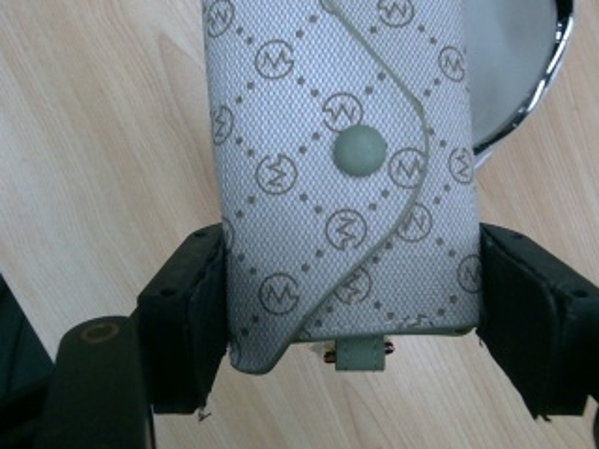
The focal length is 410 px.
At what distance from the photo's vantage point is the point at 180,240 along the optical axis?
0.226 m

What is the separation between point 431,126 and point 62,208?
0.669 feet

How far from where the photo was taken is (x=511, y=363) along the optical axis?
0.079 metres

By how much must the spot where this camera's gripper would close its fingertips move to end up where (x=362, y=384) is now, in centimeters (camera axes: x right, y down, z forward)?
(2.3, 9.0, 13.0)

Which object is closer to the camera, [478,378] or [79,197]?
[79,197]

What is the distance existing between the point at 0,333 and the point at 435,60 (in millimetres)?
324

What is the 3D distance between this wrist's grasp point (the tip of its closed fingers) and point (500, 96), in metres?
0.089

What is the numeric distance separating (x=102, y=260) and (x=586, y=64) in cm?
32.0

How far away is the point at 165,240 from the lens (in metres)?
0.226

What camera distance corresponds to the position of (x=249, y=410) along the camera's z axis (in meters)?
0.234

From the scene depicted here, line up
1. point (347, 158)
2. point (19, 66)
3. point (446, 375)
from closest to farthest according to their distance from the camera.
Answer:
1. point (347, 158)
2. point (19, 66)
3. point (446, 375)

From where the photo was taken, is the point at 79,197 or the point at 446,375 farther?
the point at 446,375

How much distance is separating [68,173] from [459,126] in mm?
205

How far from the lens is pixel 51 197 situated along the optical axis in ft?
0.715

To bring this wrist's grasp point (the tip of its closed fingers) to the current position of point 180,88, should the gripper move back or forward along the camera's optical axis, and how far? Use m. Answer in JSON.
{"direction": "forward", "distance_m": 0.112}

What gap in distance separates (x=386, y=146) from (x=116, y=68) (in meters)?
0.191

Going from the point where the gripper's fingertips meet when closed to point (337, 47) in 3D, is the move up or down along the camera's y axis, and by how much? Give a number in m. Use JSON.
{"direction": "up", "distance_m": 0.042}

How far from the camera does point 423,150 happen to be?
82mm

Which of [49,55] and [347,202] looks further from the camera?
[49,55]

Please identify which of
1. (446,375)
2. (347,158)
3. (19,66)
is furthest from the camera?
(446,375)

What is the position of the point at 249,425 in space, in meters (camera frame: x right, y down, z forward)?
(-0.028, 0.116, 0.235)

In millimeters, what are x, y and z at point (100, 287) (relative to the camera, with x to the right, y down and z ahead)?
(-106, 34, 223)

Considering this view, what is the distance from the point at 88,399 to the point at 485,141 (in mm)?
144

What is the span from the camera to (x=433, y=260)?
0.083 metres

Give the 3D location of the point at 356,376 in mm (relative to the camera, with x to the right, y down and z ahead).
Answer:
(34, 91, 242)

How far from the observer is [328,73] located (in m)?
0.081

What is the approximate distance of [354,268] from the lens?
8.1cm
